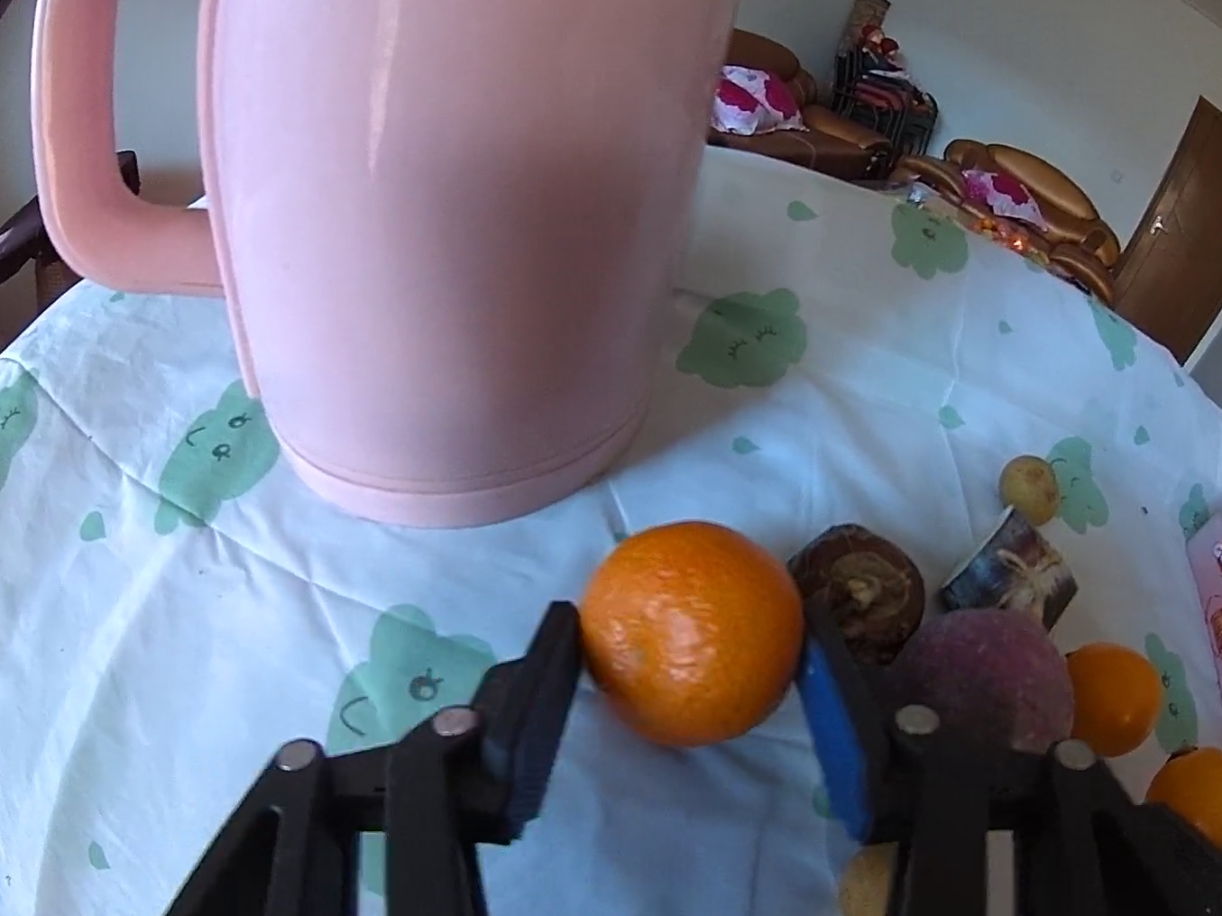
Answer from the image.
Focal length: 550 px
Question: The round orange citrus fruit at (692, 623) width?
Options: 10 millimetres | 43 millimetres | 87 millimetres | 21 millimetres
Answer: 43 millimetres

Question: Determine whether the pink kettle at (456, 69) or the purple fruit at (987, 672) is closer to the camera.
Options: the purple fruit | the pink kettle
Answer: the pink kettle

Question: Figure out whether the round orange citrus fruit at (692, 623) or the small yellow fruit at (1027, 480) is nearer the camera.
Options: the round orange citrus fruit | the small yellow fruit
Answer: the round orange citrus fruit

Question: Estimate the distance that separates the purple fruit at (987, 672) and the round orange citrus fruit at (692, 623).
Options: 105 millimetres | 171 millimetres | 64 millimetres | 278 millimetres
Answer: 64 millimetres

